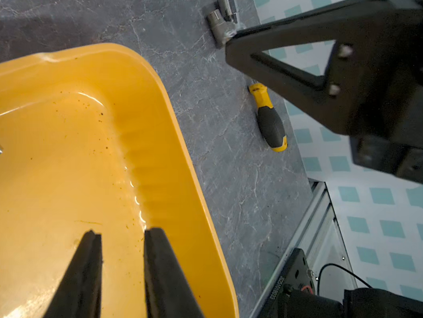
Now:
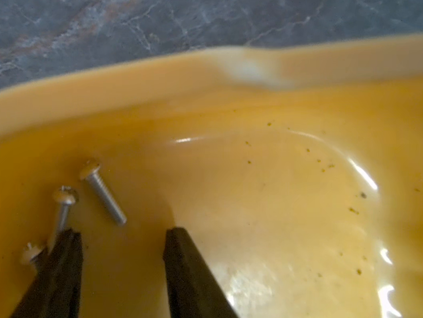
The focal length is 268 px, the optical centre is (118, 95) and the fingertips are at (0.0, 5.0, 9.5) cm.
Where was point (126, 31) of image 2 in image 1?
out of view
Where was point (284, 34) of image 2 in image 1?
[46, 7]
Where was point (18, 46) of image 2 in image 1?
out of view
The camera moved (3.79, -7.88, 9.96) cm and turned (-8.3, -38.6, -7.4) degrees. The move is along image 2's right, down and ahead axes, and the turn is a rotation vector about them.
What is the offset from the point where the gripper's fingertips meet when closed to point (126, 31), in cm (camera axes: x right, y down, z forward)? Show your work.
Same point in image 1: out of view, so can't triangulate
Depth: about 10.5 cm
Right of the camera: about 0.3 cm
Down from the camera: about -2.3 cm
From the fingertips = (right, down, depth) - fingertips = (0.3, -2.3, 10.5) - (0.0, 5.0, 9.5) = (0.3, -7.3, 1.0) cm
Would closing now pinch that exact spot? no
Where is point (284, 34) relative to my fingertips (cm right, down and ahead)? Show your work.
Same point in image 1: (46, 7)
Lens distortion: small, but non-square pixels can throw off triangulation
Depth: about 10.5 cm
Right of the camera: about 6.5 cm
Down from the camera: about -2.2 cm
From the fingertips = (right, down, depth) - fingertips = (6.5, -2.2, 10.5) - (0.0, 5.0, 9.5) = (6.5, -7.2, 1.0) cm
Would closing now pinch that exact spot? no
